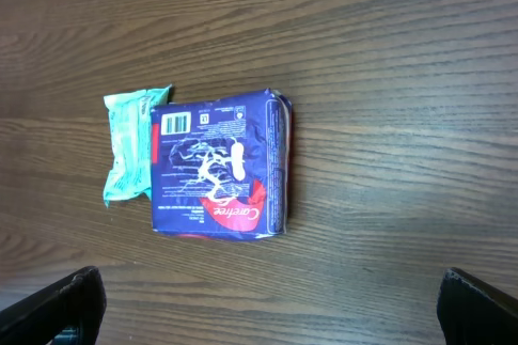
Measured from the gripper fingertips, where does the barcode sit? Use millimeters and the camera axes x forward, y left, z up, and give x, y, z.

[217, 83, 69]

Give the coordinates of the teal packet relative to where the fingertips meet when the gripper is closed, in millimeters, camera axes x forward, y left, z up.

[268, 147, 11]

